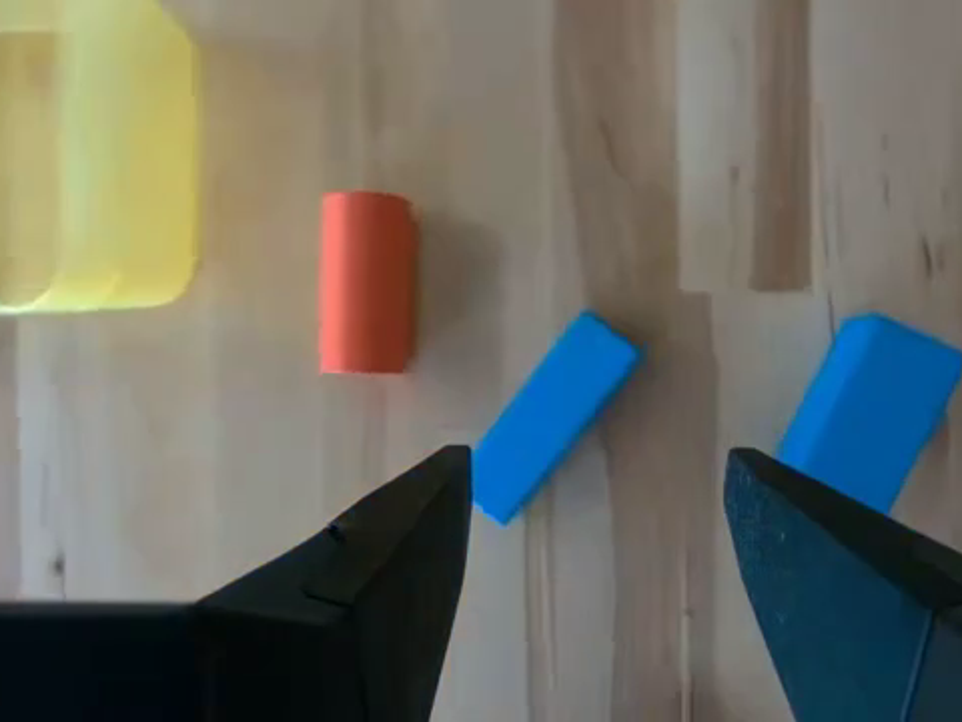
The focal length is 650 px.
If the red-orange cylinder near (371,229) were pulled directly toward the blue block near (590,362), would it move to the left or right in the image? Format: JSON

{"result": "right"}

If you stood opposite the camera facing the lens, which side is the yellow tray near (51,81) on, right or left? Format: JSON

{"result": "right"}

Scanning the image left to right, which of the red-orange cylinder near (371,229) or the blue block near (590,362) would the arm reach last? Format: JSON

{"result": "the blue block"}

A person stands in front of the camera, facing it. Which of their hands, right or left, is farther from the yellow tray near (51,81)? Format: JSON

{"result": "left"}

